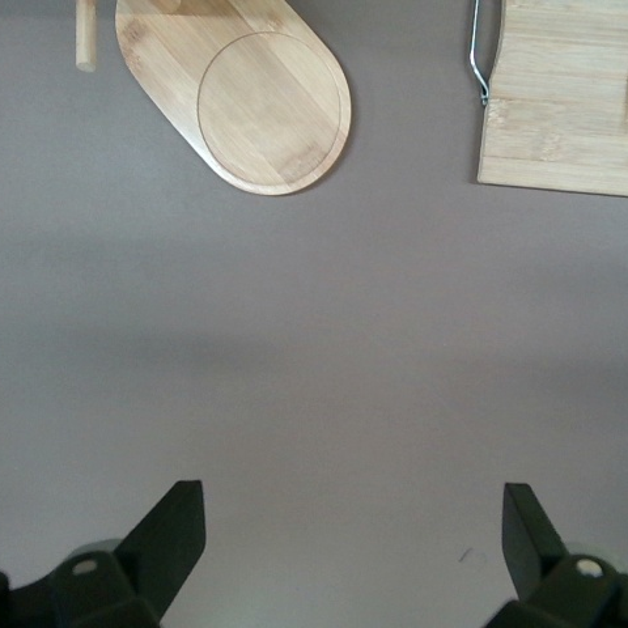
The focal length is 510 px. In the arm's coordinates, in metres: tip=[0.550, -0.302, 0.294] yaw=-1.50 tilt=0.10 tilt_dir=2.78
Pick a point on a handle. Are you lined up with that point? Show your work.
Handle: at (85, 46)
Going straight down, the gripper lands at: (386, 330)
Offset right in the picture ~ -0.165 m
Offset up in the picture ~ 0.198 m
Picture right, in the arm's axes = (cos(yaw), sin(yaw)) = (cos(-1.50), sin(-1.50)) = (0.071, -0.997)
Picture up, in the arm's axes = (-sin(yaw), cos(yaw)) = (0.997, 0.071)
Move = offset right * picture right + offset up * picture up = -0.165 * (0.071, -0.997) + 0.198 * (0.997, 0.071) = (0.186, 0.179) m
Target = tip + move = (0.550, -0.302) + (0.186, 0.179) = (0.736, -0.123) m
Length of the move = sqrt(0.186**2 + 0.179**2) = 0.258 m
Lined up (within 0.02 m)? 0.258 >= 0.02, so no
